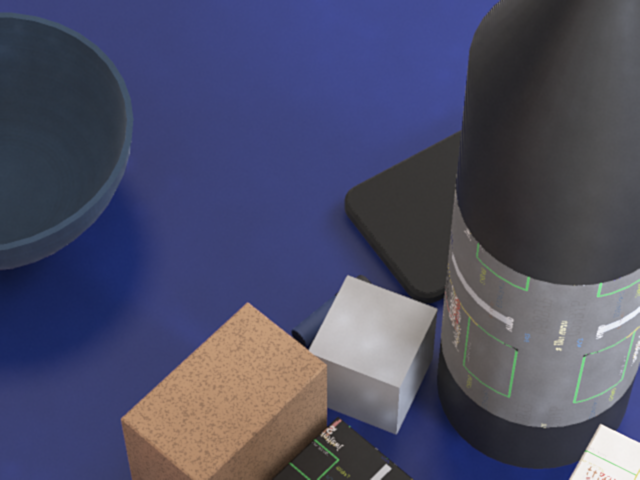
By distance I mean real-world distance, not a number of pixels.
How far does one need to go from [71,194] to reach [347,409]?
17.7cm

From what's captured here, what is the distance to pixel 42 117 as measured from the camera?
3.152ft

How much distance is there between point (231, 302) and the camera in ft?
3.004

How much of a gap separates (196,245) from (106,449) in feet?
0.377

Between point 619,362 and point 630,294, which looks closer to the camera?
point 630,294

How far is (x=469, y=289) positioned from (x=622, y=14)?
0.169 meters

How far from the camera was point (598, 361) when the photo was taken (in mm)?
793

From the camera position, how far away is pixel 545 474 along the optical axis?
34.11 inches

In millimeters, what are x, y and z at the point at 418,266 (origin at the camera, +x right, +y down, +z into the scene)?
(46, 12, 917)

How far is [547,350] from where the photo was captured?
780mm

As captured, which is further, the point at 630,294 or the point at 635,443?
the point at 630,294

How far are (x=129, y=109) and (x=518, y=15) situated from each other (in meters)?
0.282

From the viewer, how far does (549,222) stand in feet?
2.316

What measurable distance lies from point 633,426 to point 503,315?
0.457 feet

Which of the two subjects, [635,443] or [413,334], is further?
[413,334]

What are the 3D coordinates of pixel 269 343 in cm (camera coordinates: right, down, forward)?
(-2.1, 4.4, 82.3)

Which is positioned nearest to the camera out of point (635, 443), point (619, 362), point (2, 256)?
point (635, 443)

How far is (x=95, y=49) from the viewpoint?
3.038 feet

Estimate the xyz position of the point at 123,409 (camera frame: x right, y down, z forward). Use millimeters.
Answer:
(-89, 77, 885)

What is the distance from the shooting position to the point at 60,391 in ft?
2.919

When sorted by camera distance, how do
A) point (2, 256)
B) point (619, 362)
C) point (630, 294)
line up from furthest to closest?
point (2, 256), point (619, 362), point (630, 294)

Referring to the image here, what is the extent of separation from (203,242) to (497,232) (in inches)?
9.36

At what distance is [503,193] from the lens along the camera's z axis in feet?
2.323
